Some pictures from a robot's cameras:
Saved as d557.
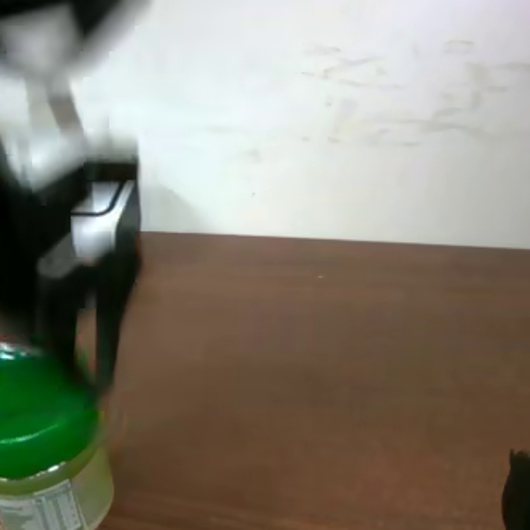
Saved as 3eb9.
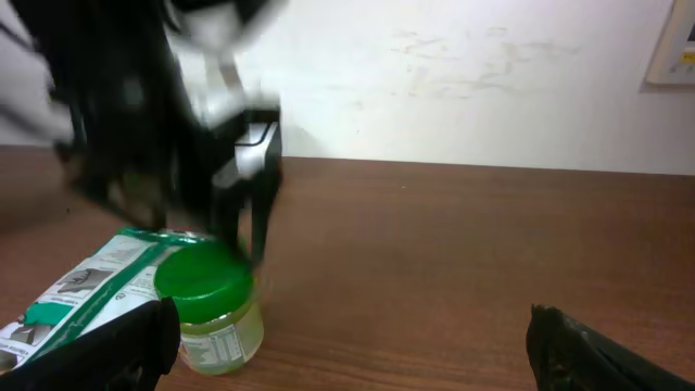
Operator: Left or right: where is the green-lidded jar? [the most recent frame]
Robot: left
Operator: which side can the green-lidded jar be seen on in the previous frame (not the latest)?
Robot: left
